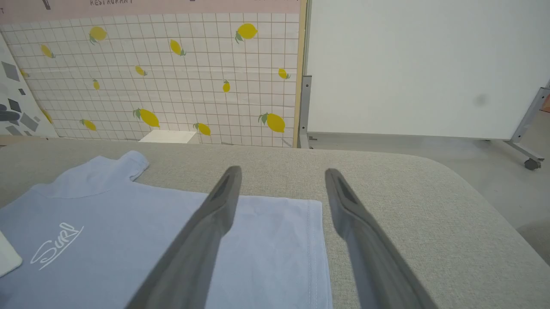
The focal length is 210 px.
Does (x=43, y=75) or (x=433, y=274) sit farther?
(x=43, y=75)

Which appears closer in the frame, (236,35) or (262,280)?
(262,280)

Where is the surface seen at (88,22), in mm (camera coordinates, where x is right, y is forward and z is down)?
(-685, 737, -484)

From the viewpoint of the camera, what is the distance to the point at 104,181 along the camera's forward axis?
333 millimetres

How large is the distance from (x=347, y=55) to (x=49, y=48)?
1.222m

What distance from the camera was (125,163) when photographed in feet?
1.221

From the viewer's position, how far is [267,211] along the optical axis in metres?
0.282

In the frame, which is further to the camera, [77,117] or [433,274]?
[77,117]

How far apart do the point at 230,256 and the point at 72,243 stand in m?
0.191

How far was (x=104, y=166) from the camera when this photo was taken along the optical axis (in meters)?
0.370

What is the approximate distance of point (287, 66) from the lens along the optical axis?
2.537ft

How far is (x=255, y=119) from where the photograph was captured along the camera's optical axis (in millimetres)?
898

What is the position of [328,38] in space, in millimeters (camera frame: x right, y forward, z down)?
(223, 856, -474)

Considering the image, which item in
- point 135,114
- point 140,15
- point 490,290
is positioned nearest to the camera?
point 490,290

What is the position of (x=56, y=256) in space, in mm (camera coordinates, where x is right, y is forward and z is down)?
(-247, 224, 117)

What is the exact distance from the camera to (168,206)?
28.9cm

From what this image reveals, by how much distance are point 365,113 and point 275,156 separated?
78.0 centimetres

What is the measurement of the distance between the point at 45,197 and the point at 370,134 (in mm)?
1159

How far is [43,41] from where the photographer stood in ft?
2.560

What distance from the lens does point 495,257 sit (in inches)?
9.33

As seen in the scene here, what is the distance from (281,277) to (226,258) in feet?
0.204

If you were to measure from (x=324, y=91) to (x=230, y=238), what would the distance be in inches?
34.40

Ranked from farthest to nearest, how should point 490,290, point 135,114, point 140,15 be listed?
point 135,114 → point 140,15 → point 490,290
